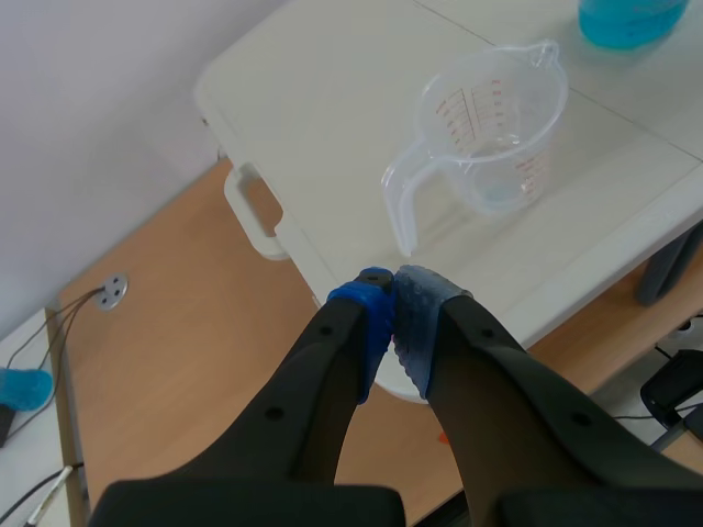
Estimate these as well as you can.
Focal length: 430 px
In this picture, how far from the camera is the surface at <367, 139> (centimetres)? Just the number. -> 41.2
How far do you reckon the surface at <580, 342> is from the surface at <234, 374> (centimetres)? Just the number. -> 44.4
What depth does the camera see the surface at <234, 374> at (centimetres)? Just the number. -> 61.0
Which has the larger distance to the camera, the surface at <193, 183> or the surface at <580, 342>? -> surface at <193, 183>
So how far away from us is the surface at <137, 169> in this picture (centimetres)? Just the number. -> 77.0
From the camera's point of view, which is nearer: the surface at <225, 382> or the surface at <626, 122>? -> surface at <626, 122>
